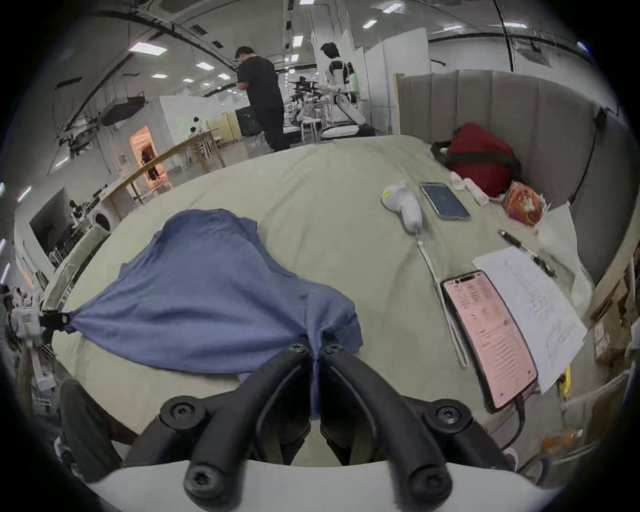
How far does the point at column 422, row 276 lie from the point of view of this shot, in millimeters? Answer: Its depth is about 214 mm.
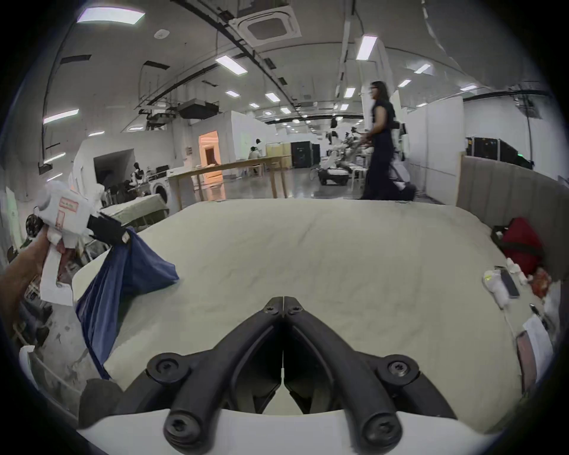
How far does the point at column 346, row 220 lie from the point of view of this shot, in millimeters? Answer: Its depth is about 674 mm.
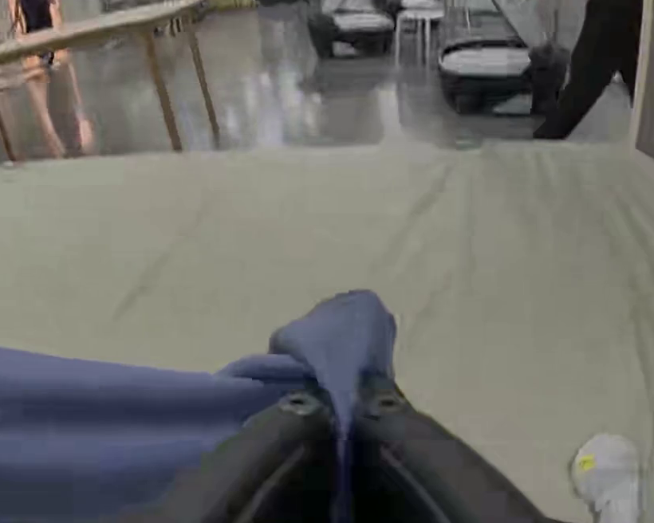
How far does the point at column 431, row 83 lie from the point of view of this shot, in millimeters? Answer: Its depth is about 2812 mm.
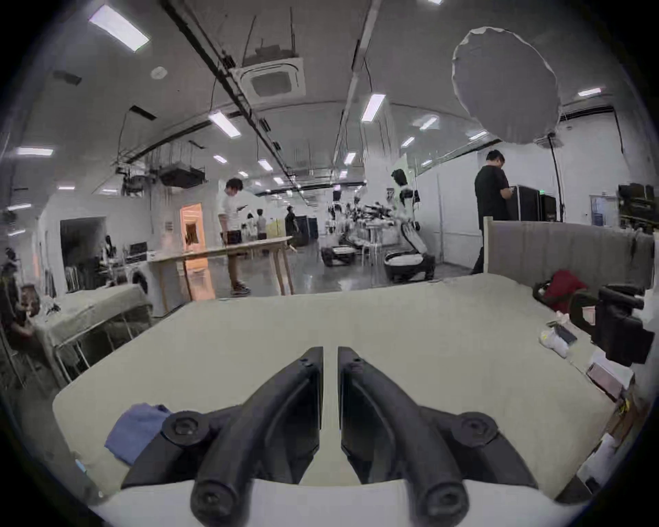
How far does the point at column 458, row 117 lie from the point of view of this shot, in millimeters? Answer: Its depth is about 5041 mm.
